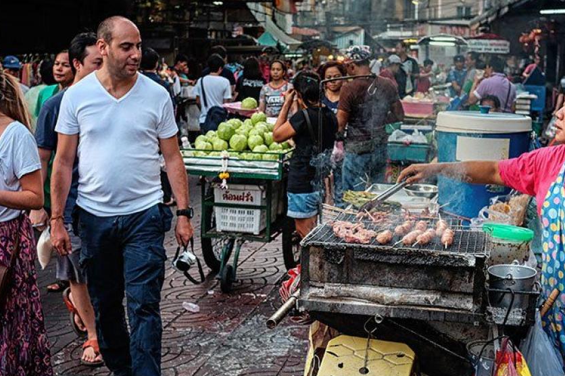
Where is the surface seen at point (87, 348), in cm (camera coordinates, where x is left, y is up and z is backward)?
(136, -112, -526)

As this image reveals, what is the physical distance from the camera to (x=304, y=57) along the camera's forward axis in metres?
31.4

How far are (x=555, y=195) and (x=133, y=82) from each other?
2.41m

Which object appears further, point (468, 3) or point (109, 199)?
point (468, 3)

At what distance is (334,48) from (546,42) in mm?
7537

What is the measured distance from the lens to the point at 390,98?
8.76 meters

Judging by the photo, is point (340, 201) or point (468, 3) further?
point (468, 3)

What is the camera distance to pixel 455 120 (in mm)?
5522

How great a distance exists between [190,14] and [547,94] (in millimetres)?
10871

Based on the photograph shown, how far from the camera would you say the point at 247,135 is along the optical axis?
23.2 feet

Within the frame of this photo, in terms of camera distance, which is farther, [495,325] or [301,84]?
[301,84]

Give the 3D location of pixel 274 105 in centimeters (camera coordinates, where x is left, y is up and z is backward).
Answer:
(12, 115, -1055)

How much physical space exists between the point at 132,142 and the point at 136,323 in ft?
3.37

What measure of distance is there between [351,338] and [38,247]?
2.73 m

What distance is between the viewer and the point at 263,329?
5.99 m

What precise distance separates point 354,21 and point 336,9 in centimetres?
638

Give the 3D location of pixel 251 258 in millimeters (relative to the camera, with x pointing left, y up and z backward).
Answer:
(341, -762, -8169)

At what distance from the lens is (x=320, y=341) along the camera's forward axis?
3.94m

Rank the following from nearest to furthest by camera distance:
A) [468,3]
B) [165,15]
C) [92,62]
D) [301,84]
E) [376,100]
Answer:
1. [92,62]
2. [301,84]
3. [376,100]
4. [165,15]
5. [468,3]

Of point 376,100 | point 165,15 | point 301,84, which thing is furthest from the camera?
point 165,15

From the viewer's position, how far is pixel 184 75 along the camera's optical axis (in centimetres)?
1696

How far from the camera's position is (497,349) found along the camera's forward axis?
3.34m

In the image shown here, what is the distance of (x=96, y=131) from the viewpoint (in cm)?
430
